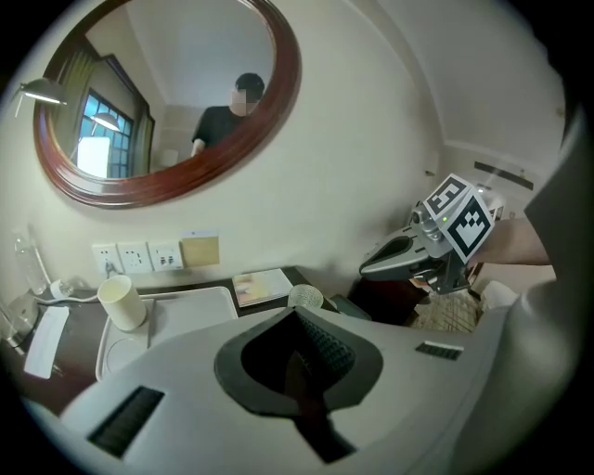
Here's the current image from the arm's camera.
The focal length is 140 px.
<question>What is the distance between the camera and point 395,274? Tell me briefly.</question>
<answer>6.5 in, roughly.</answer>
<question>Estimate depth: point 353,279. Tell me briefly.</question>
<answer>Point 353,279 sits about 39.5 in away.</answer>
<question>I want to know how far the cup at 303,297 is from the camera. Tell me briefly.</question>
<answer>I'd say 13.1 in.</answer>
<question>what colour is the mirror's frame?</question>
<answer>reddish brown</answer>
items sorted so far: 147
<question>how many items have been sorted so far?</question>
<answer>147 items</answer>
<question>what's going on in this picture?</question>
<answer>a gripper camera looks over a desk with a tray and a cup under a wall mirror, with a second gripper held off to the right.</answer>
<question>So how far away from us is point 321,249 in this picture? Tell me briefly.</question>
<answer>Roughly 25.3 in from the viewpoint.</answer>
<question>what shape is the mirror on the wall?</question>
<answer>it's a rounded oval.</answer>
